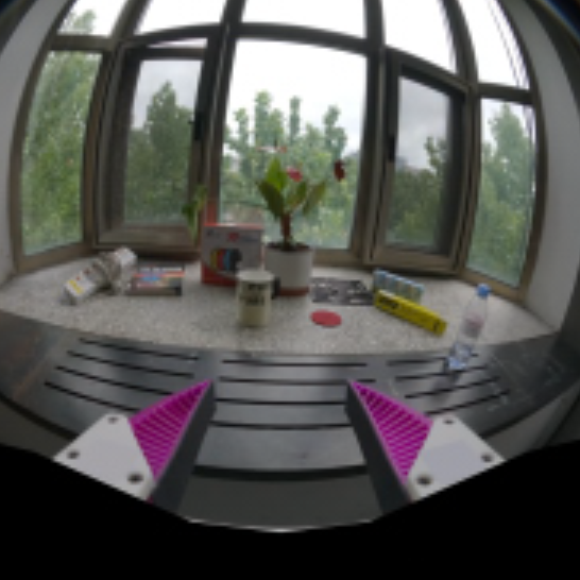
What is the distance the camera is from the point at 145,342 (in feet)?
1.897

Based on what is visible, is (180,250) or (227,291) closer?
(227,291)

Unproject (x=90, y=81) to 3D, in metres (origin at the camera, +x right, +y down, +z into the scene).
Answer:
(-0.960, -1.004, 0.755)

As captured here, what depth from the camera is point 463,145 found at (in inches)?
42.47

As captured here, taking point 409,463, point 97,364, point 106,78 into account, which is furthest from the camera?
point 106,78

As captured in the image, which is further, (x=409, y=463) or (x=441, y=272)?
(x=441, y=272)

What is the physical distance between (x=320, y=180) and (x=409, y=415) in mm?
1220

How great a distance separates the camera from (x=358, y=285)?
1.096 meters

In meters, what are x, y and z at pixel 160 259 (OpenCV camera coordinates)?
(-0.584, -0.134, 1.165)

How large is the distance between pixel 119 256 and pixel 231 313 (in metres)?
0.483

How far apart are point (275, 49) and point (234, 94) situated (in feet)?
1.020

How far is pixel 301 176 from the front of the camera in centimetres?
82.7

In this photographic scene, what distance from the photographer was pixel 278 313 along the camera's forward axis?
0.799m

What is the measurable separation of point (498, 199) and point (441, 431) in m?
1.577

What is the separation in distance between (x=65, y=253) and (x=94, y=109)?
2.331 ft

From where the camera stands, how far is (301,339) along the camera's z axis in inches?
26.81

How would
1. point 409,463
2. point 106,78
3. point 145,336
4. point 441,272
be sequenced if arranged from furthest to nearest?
point 441,272 > point 106,78 > point 145,336 > point 409,463

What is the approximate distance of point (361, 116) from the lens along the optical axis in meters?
1.084

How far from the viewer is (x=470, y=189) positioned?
1.161 metres

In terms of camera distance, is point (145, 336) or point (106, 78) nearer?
point (145, 336)

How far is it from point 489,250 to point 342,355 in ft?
3.957

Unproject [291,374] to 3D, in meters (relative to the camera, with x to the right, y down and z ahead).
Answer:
(0.004, 0.172, 0.551)

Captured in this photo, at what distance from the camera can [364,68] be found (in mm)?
976
